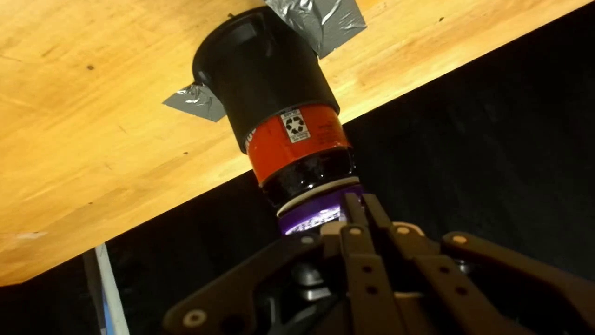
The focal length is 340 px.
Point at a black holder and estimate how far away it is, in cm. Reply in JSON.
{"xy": [254, 64], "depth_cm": 23.4}
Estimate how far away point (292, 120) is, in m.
0.226
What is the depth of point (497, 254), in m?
0.112
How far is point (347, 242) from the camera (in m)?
0.120
